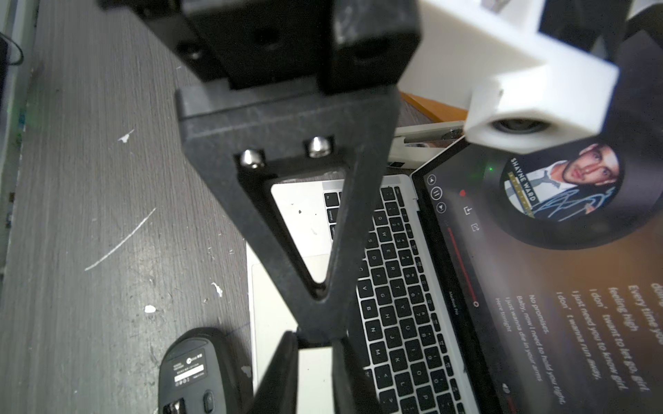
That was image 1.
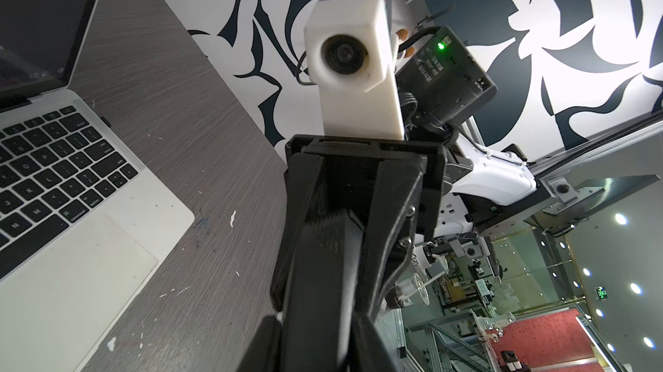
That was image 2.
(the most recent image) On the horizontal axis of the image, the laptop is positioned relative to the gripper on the left.
